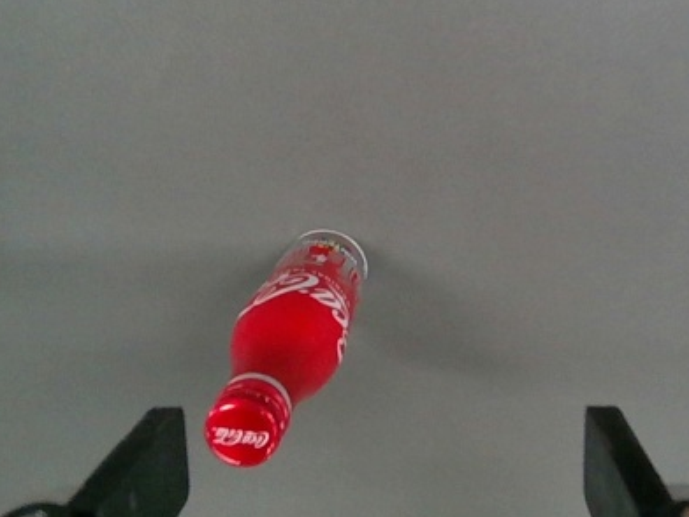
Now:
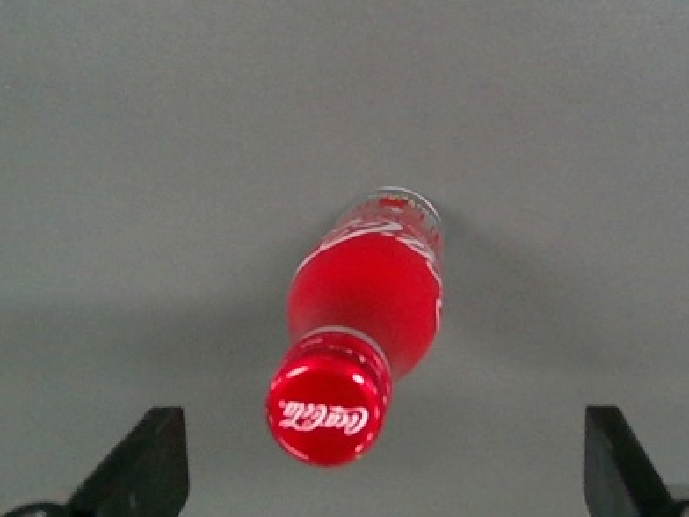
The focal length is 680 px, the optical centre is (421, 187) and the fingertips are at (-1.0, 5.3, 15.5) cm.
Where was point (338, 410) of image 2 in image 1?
[249, 433]
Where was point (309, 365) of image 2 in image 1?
[232, 404]
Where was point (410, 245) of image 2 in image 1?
[321, 299]
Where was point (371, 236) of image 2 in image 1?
[291, 294]
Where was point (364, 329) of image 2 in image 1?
[274, 374]
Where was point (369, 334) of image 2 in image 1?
[277, 378]
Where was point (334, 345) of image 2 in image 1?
[249, 390]
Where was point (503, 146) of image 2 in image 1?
[414, 198]
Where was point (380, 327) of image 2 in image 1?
[287, 371]
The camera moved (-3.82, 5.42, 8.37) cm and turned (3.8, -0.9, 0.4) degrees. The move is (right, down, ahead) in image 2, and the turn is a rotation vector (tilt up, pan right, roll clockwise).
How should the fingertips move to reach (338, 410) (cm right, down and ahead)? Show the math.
In image 1: (249, 433)
Lens distortion: small
Without the rotation = (249, 433) rotated by (-3.8, 0.9, -0.4) degrees = (258, 485)
Disparity in x = 258 − 338 = -80 px
Pixels from centre = 258 − 421 = -163 px
Depth = (focal length × move right − pixels from centre × move ahead) / disparity = (680 × (-3.82) − (-163) × 8.37) / (-80) = (-2597.6 − (-1364.31)) / (-80) = -1233.29 / (-80) = 15.4 cm
Right of the camera = (x − centre x) × depth / focal length = (338 − 421) × 15.4 / 680 = -1.9 cm
Down from the camera = (y − centre y) × depth / focal length = (410 − 187) × 15.4 / 680 = 5.1 cm
From the fingertips = (right, down, depth) − fingertips = (-1.9, 5.1, 15.4) − (-1.0, 5.3, 15.5) = (-0.9, -0.2, -0.1) cm
Between the fingers? yes
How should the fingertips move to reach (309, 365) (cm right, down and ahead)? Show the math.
In image 1: (232, 404)
Lens distortion: small
Without the rotation = (232, 404) rotated by (-3.8, 0.9, -0.4) degrees = (241, 455)
Disparity in y = 455 − 365 = 90 px
Pixels from centre = 455 − 187 = 268 px
Depth = (focal length × move down − pixels from centre × move ahead) / disparity = (680 × 5.42 − 268 × 8.37) / 90 = (3685.6 − 2243.16) / 90 = 1442.44 / 90 = 16.0 cm
Right of the camera = (x − centre x) × depth / focal length = (309 − 421) × 16.0 / 680 = -2.6 cm
Down from the camera = (y − centre y) × depth / focal length = (365 − 187) × 16.0 / 680 = 4.2 cm
From the fingertips = (right, down, depth) − fingertips = (-2.6, 4.2, 16.0) − (-1.0, 5.3, 15.5) = (-1.6, -1.1, 0.5) cm
Between the fingers? maybe
